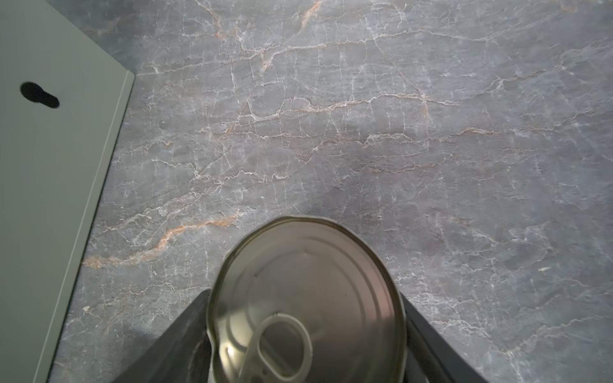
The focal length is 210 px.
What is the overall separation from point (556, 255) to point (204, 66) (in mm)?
365

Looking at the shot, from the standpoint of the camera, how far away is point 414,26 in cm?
22.4

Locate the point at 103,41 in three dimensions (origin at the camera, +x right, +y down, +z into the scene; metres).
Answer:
(-0.260, -0.174, 0.281)

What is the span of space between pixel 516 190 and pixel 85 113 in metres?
0.397

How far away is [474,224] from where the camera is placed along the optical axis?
0.174 m

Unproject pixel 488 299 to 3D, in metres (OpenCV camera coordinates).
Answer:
(0.141, 0.083, 0.162)

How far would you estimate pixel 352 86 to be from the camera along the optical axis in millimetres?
218

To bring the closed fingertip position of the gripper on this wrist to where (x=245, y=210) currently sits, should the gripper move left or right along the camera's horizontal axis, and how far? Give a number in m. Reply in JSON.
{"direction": "left", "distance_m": 0.051}

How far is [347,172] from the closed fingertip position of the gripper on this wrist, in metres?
0.127

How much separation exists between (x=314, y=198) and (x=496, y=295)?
15.5cm

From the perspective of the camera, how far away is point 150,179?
0.225 m

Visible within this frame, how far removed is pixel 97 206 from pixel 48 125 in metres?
0.081

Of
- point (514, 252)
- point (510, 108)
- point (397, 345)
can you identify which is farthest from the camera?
point (510, 108)

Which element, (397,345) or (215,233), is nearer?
(397,345)

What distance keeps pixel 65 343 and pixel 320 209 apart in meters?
0.262

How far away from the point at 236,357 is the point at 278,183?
0.465 feet

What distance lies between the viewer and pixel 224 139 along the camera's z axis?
0.224m

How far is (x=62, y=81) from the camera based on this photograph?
19.3 centimetres

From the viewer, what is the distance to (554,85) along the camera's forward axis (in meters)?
0.191

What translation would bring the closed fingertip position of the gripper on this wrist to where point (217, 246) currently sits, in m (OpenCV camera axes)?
(-0.077, 0.004, 0.105)

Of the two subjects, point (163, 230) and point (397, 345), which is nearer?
point (397, 345)

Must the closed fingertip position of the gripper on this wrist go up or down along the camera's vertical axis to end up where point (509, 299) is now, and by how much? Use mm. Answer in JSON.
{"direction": "down", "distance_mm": 31}

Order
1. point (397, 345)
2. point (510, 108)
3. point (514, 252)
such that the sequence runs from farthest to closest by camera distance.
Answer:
point (510, 108) > point (514, 252) > point (397, 345)

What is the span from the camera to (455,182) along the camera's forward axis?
0.184 metres

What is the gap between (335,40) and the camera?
0.233m

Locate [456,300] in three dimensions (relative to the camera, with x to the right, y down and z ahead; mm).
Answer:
(119, 84, 164)

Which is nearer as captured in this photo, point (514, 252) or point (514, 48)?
point (514, 252)
